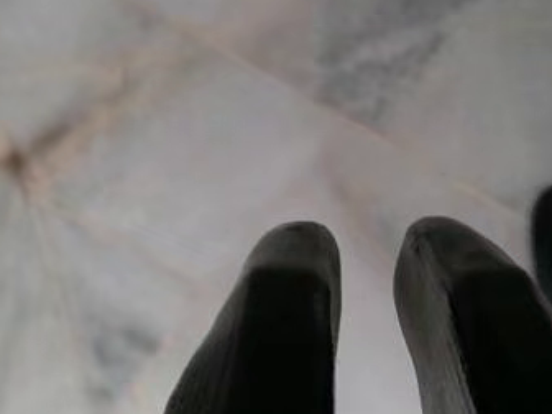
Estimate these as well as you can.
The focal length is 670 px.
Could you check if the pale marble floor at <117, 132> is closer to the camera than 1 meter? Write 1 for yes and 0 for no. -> 1
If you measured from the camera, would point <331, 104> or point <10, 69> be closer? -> Point <331, 104>
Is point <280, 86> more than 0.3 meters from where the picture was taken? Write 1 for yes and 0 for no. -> 1
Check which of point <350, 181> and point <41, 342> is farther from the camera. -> Point <41, 342>
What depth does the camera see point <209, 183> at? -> 0.718 meters
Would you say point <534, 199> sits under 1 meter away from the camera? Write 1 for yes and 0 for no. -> 1
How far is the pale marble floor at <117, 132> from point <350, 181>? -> 0.266 meters
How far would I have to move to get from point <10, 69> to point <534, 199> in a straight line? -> 0.604 meters
